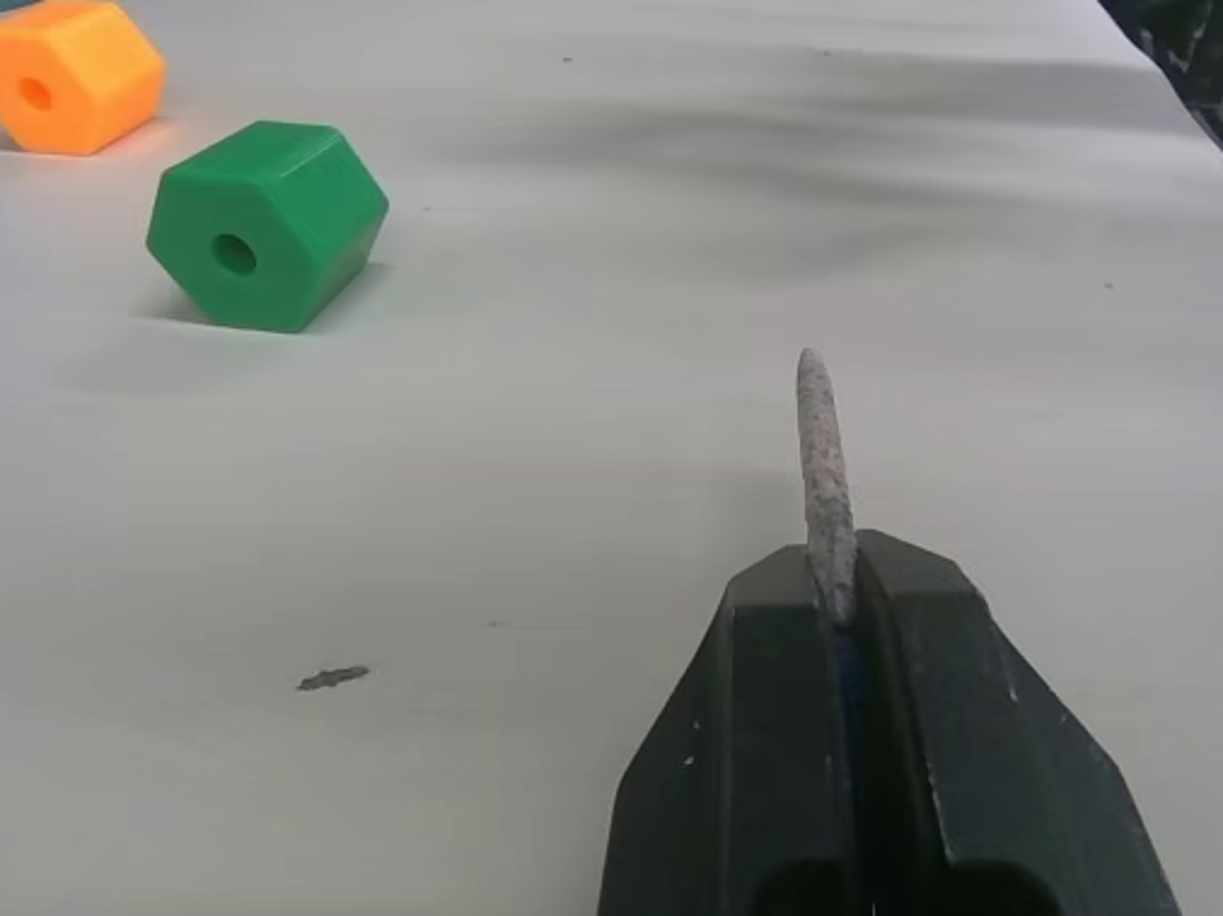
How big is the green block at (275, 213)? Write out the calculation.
Actual size ≈ 3.9 cm
Endpoints: (187, 290), (351, 148)
Size in pixels = √((351 - 187)² + (290 - 148)²) = 217 px
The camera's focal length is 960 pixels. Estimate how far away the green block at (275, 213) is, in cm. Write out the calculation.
Depth = focal length × actual size / size in pixels = 960 × 3.9 / 217 = 17.3 cm
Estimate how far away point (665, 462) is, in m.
0.15
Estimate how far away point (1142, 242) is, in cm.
22.2
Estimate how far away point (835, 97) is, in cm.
29.5
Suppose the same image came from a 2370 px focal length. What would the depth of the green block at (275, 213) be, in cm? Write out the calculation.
Depth = focal length × actual size / size in pixels = 2370 × 3.9 / 217 = 42.6 cm
